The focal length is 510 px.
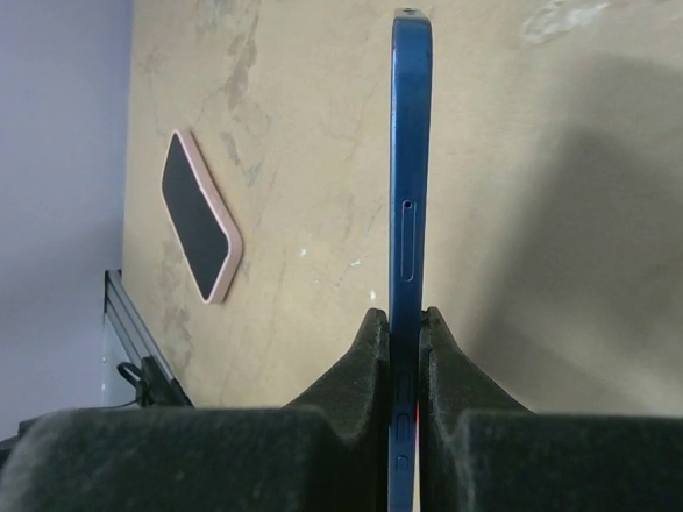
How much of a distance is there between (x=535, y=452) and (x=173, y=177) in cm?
47.4

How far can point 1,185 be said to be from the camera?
62.1 centimetres

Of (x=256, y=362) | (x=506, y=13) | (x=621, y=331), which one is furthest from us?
(x=256, y=362)

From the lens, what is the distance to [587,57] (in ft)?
0.53

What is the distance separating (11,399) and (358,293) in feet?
2.18

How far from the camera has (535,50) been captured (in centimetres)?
17.8

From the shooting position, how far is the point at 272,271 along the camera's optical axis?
35.6 centimetres

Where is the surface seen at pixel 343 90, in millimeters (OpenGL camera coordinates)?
(2, 89, -277)

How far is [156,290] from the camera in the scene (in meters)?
0.58

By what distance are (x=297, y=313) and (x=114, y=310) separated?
481 millimetres

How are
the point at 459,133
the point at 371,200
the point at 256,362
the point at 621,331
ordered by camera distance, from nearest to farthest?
1. the point at 621,331
2. the point at 459,133
3. the point at 371,200
4. the point at 256,362

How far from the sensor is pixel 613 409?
16.0 cm

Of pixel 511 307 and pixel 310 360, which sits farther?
pixel 310 360

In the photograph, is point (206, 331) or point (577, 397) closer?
point (577, 397)

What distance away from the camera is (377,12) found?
25.0 cm

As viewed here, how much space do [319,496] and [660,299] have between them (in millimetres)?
149

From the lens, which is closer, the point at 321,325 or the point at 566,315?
the point at 566,315

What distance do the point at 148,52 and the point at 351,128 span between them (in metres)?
0.37

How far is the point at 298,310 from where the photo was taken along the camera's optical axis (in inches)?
13.03

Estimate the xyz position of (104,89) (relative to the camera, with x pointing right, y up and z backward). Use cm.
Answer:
(-27.2, 19.3, -62.8)

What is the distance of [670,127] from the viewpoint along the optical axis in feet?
0.46

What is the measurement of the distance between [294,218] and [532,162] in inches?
6.90

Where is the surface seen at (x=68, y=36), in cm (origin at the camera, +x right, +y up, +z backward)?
(-29.2, 23.7, -59.2)
